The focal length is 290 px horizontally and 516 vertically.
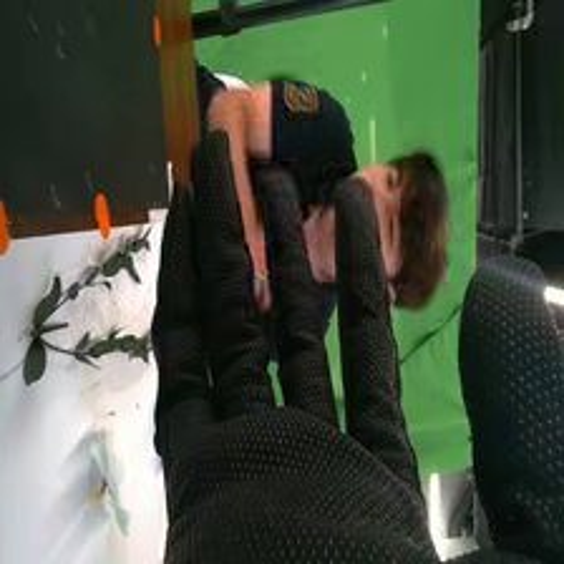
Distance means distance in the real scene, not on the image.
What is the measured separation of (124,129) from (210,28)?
257mm

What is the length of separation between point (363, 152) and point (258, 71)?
536 millimetres

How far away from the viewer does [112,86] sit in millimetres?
240

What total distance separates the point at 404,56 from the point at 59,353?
1.47 meters

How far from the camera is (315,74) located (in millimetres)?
1317

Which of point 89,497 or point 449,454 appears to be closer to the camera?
point 89,497

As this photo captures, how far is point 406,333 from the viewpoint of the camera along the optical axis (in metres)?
1.38

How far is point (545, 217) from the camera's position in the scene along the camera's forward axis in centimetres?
217.1

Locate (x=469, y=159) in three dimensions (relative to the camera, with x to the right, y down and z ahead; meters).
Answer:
(0.855, -0.313, 1.306)

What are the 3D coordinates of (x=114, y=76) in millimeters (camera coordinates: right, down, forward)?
(-147, -99, 244)

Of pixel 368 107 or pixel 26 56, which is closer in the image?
pixel 26 56

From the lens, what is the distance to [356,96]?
4.339 feet

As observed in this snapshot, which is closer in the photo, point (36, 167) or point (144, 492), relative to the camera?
point (36, 167)

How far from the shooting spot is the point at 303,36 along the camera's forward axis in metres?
1.30

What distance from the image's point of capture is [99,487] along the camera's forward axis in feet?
0.68

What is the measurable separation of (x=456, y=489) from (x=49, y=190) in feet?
9.35

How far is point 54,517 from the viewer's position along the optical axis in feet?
0.56

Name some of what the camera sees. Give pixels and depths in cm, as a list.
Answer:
- leafy sprig (129, 346): 25.1 cm
- pale flower (109, 479): 21.1 cm
